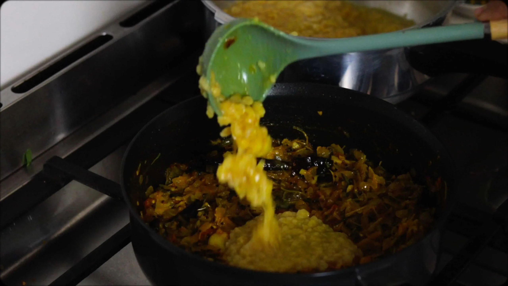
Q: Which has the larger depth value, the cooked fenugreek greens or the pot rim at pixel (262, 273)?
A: cooked fenugreek greens
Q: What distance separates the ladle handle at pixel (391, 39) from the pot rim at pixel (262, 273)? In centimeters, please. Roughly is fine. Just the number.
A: 23
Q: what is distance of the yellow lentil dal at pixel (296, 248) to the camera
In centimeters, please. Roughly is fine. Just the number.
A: 64
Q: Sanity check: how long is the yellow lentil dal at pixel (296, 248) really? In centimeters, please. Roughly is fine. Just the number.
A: 10
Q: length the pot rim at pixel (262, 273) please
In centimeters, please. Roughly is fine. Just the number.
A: 22
